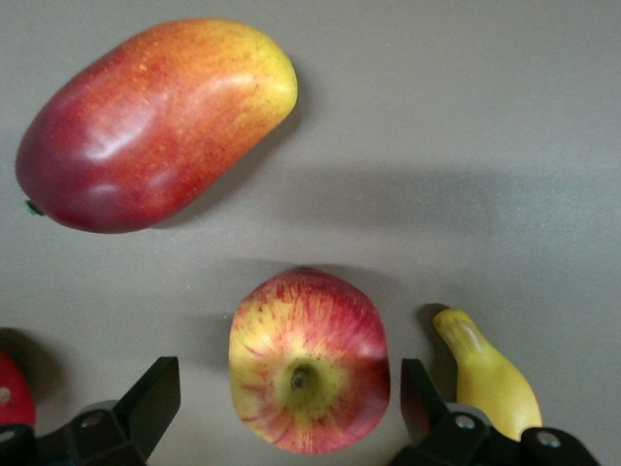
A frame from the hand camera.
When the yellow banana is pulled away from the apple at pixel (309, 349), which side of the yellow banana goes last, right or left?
left
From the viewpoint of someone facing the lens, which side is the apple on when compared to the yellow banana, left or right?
right
